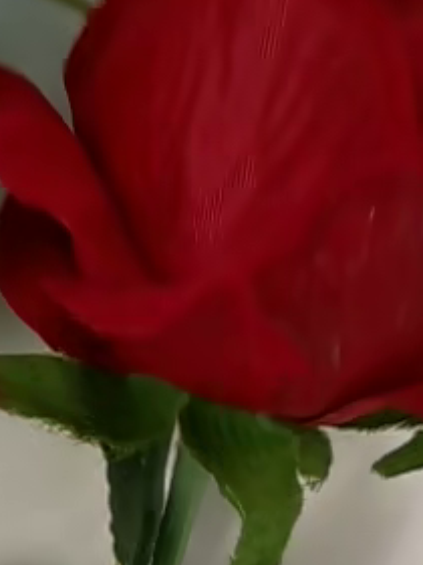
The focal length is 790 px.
Can you tell how far the surface at (x=135, y=386) is from the camera? Use mm. Number only.
111
Can you tell how far the surface at (x=329, y=65) is from the camera? Use mm. Number only.
83
Can you tell how far the surface at (x=212, y=531) is from the camera? Use mm. Number only.
151
Can you tell how far the surface at (x=232, y=212) is from the camera? Use mm. Number only.
85
Can you tell how far the surface at (x=166, y=85) is from the camera? Use mm. Number only.
88
Can you tell how far the surface at (x=121, y=116) is from the camera? Use mm. Number only.
91
The surface at (x=97, y=77) closer than 50 millimeters to the lens?
No
What is the true 3D distance from the surface at (x=166, y=85) to the surface at (x=135, y=386)? Use mm. Number only.
43
